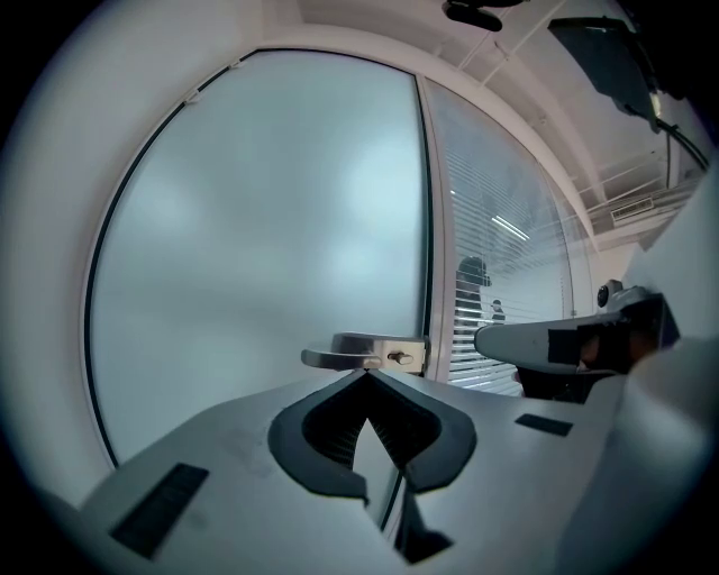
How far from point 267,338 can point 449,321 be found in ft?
1.154

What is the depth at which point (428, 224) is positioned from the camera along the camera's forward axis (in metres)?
0.378

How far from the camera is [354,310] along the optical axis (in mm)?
311

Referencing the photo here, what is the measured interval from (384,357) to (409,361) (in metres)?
0.051

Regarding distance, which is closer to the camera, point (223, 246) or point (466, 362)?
point (223, 246)

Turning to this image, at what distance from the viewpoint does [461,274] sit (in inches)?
14.93

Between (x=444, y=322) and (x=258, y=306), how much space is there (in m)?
0.355

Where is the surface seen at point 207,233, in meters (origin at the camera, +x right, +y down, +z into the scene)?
(-0.306, -0.106, 0.259)

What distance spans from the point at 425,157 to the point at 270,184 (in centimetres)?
43.6

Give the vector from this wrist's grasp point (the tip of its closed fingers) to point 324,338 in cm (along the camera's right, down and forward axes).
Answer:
(-7.5, 4.0, 18.1)

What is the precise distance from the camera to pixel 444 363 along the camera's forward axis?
31.0 cm

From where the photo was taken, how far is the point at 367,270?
32.9 centimetres

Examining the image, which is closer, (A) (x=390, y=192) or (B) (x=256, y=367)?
(B) (x=256, y=367)

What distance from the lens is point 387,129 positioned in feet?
1.333

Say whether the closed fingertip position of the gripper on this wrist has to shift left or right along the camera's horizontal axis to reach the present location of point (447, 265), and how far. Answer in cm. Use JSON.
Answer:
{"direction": "right", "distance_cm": 17.9}

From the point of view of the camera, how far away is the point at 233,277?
264 millimetres

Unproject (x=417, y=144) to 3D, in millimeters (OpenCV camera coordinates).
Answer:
(173, -444, 424)

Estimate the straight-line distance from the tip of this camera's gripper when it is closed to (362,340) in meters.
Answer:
0.182

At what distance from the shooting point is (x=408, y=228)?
366 millimetres

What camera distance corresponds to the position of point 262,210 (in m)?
0.293

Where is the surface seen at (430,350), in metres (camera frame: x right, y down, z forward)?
(0.136, 0.127, 0.309)

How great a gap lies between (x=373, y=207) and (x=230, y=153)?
380mm

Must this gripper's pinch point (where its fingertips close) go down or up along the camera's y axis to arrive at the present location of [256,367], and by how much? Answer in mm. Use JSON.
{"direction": "down", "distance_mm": 90}

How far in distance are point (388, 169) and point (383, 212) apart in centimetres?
14.0
